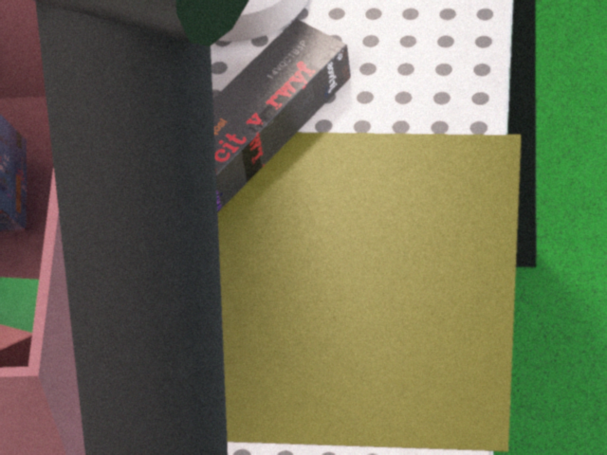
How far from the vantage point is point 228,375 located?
4.319 feet

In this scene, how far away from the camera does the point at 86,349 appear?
823 millimetres

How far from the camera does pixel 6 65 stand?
1456 mm

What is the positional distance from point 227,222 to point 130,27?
69.2cm

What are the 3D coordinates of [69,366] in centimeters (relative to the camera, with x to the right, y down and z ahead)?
(-13.4, 7.9, 114.5)

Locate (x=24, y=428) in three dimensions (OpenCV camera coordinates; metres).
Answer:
(-0.154, 0.111, 1.106)

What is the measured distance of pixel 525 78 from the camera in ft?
6.500

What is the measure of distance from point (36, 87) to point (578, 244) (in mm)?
927

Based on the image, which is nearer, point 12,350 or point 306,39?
point 12,350

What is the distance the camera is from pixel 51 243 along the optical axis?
3.667 ft

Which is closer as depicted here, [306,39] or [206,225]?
[206,225]

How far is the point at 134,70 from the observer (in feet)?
2.360

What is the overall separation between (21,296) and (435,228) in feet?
0.939

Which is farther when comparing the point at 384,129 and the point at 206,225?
the point at 384,129

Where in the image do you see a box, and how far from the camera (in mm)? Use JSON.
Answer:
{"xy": [273, 101], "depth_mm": 1411}

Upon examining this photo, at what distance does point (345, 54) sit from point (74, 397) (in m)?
0.400

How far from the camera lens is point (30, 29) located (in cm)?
142.5

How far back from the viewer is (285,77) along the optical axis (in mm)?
1424
